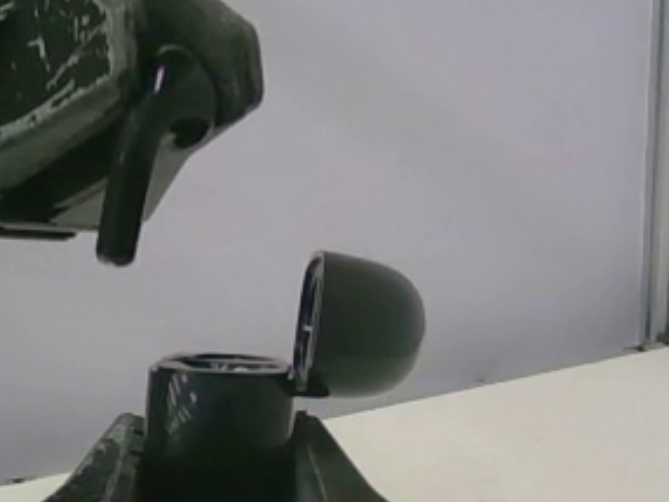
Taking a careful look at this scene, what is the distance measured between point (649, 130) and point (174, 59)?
837 mm

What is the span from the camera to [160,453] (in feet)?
0.403

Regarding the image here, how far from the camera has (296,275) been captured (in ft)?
2.753

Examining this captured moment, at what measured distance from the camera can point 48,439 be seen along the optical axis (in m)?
0.811

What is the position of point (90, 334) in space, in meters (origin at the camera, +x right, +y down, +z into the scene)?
(-0.219, 0.074, 0.797)

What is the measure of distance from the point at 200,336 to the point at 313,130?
0.691 feet

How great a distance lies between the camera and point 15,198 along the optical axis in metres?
0.174

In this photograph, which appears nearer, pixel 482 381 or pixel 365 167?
pixel 365 167

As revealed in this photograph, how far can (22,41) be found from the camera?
145mm

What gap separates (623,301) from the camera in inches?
37.50

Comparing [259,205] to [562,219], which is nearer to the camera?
[259,205]

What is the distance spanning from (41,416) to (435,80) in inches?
18.23

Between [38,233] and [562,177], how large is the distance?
2.440ft

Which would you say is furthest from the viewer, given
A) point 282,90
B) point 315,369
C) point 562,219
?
point 562,219

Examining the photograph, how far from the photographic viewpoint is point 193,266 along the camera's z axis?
2.651 feet

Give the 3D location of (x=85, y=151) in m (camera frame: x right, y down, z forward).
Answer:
(-0.042, -0.017, 0.154)

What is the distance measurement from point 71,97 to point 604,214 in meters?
0.840

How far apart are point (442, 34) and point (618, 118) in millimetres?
196

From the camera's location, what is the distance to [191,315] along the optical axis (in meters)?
0.820

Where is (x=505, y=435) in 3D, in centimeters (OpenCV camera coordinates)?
(13.7, 15.0, 74.8)

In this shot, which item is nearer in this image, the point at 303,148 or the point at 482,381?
the point at 303,148

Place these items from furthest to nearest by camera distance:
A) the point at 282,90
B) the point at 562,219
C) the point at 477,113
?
the point at 562,219 > the point at 477,113 > the point at 282,90

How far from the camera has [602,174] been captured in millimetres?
903
